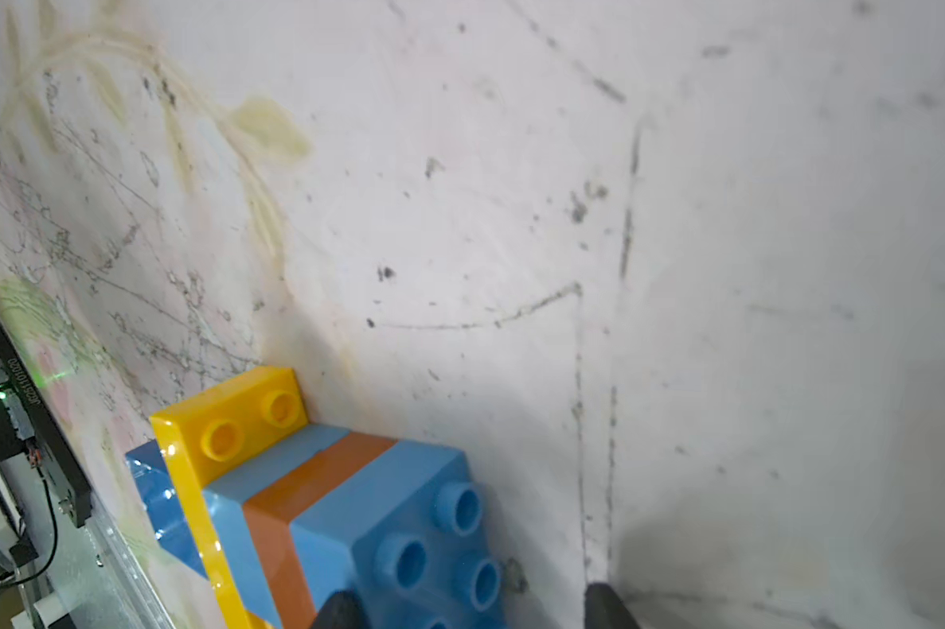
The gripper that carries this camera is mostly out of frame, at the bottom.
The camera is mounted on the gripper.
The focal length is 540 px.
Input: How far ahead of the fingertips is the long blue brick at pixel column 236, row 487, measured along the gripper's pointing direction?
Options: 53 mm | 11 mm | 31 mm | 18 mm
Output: 31 mm
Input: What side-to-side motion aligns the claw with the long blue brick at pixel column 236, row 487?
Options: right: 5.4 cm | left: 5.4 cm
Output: left: 5.4 cm
